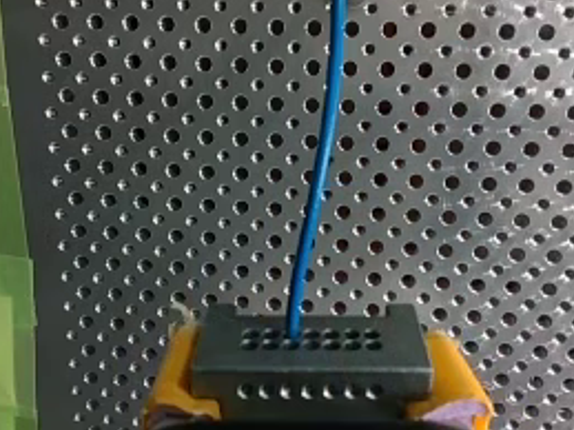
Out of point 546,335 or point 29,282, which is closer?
point 546,335

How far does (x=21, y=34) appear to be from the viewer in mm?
384

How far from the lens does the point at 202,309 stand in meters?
0.413

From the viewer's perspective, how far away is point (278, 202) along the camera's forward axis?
38.9 cm

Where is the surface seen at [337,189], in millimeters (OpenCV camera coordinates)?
(29, -15, 383)

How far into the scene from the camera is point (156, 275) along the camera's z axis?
41.1 centimetres

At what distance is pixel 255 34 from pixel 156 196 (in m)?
0.110

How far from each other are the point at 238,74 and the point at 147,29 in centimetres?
5.5

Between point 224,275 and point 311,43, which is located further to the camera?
point 224,275

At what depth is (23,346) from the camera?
436 mm

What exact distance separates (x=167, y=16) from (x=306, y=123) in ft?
0.309

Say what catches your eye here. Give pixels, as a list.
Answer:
- blue cable [318,169]
- black connector [313,353]

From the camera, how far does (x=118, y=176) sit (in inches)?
15.65

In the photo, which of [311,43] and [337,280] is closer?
[311,43]

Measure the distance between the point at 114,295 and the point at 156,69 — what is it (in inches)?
5.63

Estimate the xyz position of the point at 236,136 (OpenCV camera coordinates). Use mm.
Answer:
(-29, -45, 386)

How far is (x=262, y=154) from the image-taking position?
1.257 feet

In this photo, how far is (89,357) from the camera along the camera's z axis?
43.2cm
